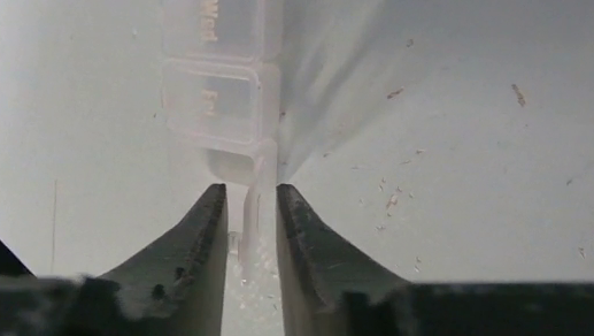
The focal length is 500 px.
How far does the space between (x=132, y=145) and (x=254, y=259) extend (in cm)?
7.6

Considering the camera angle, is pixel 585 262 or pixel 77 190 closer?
pixel 585 262

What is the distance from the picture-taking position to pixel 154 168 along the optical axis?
0.22 metres

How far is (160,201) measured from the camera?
0.23 metres

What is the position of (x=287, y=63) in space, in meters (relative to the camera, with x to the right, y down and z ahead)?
(-0.004, -0.038, 0.180)

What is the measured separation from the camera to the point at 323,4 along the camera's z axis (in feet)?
0.55

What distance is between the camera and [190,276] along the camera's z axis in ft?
0.26

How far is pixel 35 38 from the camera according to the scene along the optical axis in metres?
0.22

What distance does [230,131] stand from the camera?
194 mm

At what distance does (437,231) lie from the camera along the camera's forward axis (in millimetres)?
180

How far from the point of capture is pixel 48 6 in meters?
0.21

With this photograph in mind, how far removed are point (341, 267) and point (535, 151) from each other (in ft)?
0.33

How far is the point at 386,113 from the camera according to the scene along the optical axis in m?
0.17

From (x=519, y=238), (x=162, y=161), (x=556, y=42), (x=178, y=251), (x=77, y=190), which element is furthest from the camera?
(x=77, y=190)

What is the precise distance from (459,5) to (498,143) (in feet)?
0.15

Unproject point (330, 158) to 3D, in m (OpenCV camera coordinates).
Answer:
(0.012, -0.004, 0.186)

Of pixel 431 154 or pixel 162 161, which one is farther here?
pixel 162 161

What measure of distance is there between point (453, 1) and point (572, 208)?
7.4cm

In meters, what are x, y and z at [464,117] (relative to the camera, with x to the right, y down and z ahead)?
(0.053, -0.016, 0.163)

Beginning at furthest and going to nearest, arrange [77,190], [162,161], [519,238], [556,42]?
[77,190] → [162,161] → [519,238] → [556,42]

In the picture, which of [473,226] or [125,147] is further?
[125,147]

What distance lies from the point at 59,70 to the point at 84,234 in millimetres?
87

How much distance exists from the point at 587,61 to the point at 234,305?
167 millimetres
